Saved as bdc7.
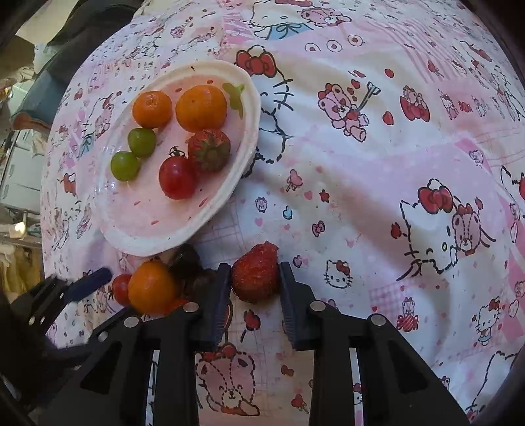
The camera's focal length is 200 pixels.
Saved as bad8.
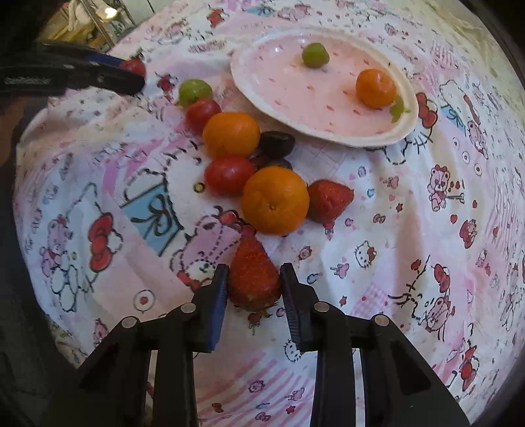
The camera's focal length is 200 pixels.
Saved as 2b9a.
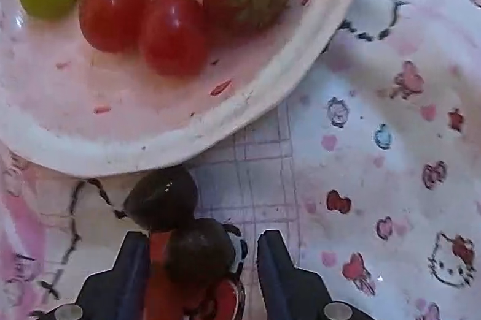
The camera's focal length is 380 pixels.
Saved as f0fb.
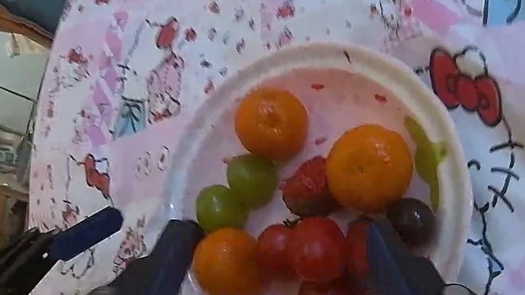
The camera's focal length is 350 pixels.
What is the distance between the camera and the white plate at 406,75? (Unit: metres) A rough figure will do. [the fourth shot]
From where the picture was taken, the white plate at 406,75 is about 0.17 metres away.
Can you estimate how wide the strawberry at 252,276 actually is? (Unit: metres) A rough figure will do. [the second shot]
Width-wise, the strawberry at 252,276 comes in at 0.03 metres.
